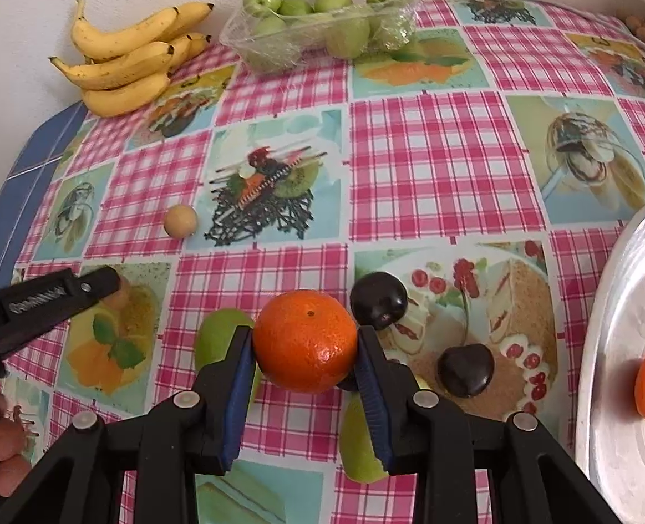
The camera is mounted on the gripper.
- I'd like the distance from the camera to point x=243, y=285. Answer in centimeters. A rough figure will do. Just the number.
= 21
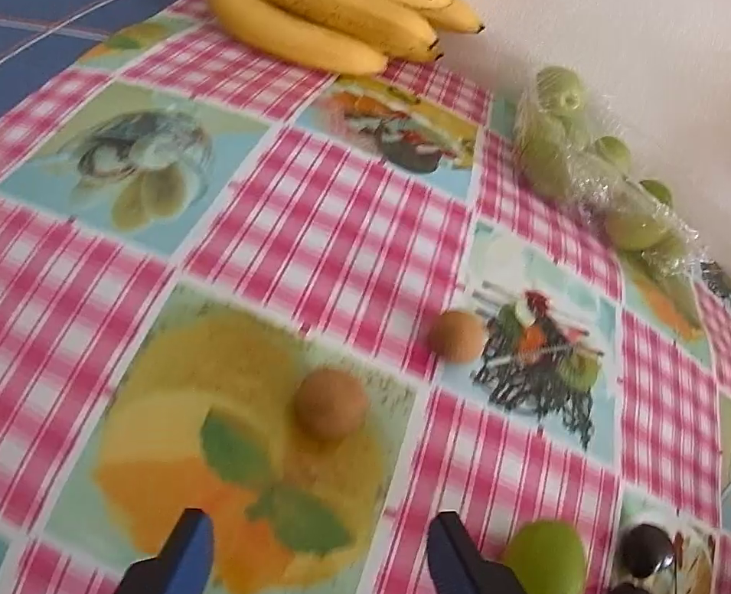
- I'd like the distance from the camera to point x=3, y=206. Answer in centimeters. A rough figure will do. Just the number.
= 18
